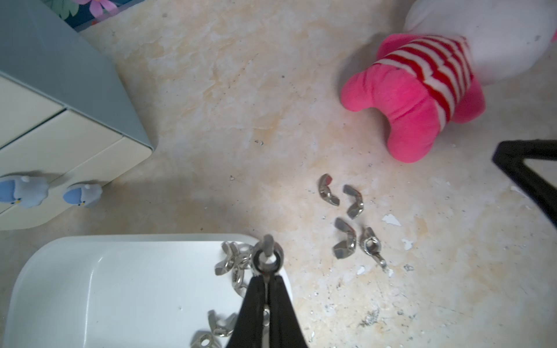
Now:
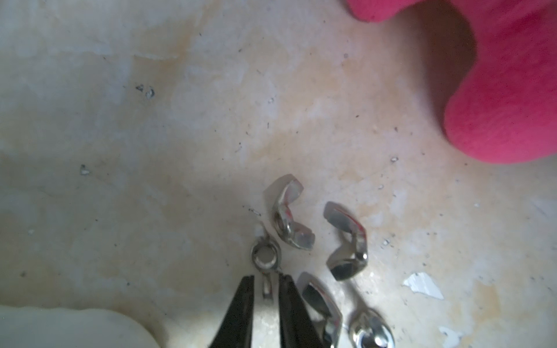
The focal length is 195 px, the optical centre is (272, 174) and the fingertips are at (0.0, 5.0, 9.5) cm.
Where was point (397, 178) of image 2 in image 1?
[372, 173]
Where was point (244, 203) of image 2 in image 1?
[306, 188]
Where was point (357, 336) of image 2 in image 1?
[364, 244]
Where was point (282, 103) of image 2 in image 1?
[319, 144]
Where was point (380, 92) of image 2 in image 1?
[360, 138]
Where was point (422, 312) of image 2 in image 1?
[392, 232]
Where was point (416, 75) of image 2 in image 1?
[375, 130]
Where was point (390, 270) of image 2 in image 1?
[375, 214]
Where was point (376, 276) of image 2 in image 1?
[369, 217]
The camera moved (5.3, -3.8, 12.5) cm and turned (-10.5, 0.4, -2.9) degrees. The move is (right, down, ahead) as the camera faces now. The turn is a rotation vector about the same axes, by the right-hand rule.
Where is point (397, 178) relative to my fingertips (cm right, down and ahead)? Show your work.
Same point in image 1: (372, 173)
Lens distortion: small
With the camera's turn undone = (372, 173) rotated by (10.5, -0.4, 2.9) degrees = (373, 142)
Disparity in y = 142 - 178 = -36 px
Pixels from centre = 142 - 174 = -32 px
Depth = (focal length * move down - pixels from centre * move ahead) / disparity = (195 * (-3.8) - (-32) * 12.5) / (-36) = (-741 - (-400)) / (-36) = -341 / (-36) = 9.5 cm
Right of the camera = (x - centre x) * depth / focal length = (397 - 272) * 9.5 / 195 = 6.1 cm
Down from the camera = (y - centre y) * depth / focal length = (178 - 174) * 9.5 / 195 = 0.2 cm
From the fingertips = (right, down, depth) - fingertips = (6.1, 0.2, 9.5) - (0.0, 5.0, 9.5) = (6.1, -4.8, 0.0) cm
Is that point where the fingertips would close? no
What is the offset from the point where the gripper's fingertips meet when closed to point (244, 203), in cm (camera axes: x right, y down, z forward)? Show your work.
Same point in image 1: (306, 188)
Lens distortion: small
With the camera's turn undone = (306, 188) rotated by (10.5, -0.4, 2.9) degrees = (305, 154)
Disparity in x = 305 - 244 = 61 px
Pixels from centre = 305 - 272 = 33 px
Depth = (focal length * move right - pixels from centre * move ahead) / disparity = (195 * 5.3 - 33 * 12.5) / 61 = (1033.5 - 412.5) / 61 = 621 / 61 = 10.2 cm
Right of the camera = (x - centre x) * depth / focal length = (244 - 272) * 10.2 / 195 = -1.5 cm
Down from the camera = (y - centre y) * depth / focal length = (203 - 174) * 10.2 / 195 = 1.5 cm
From the fingertips = (right, down, depth) - fingertips = (-1.5, 1.5, 10.2) - (0.0, 5.0, 9.5) = (-1.5, -3.5, 0.7) cm
Is that point where the fingertips would close? no
